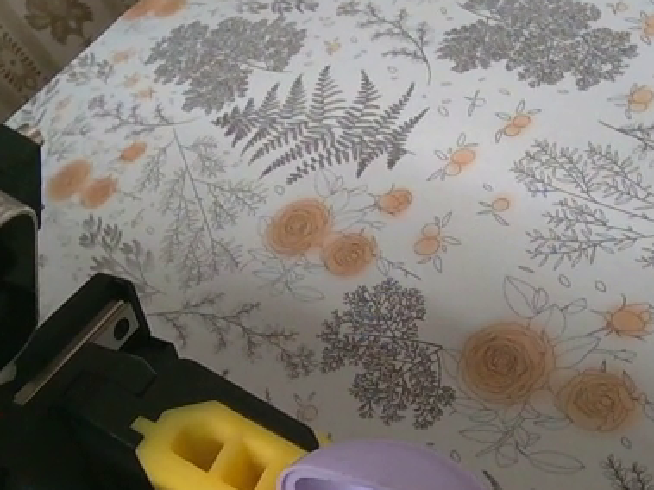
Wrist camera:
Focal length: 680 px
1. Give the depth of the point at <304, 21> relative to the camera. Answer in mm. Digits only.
516
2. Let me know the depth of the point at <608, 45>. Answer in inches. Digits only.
15.0
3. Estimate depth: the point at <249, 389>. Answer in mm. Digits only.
328
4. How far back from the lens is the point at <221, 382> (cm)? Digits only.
15.2
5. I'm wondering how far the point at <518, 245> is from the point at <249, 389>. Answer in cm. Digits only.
14.7
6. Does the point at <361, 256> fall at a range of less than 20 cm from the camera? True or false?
False.
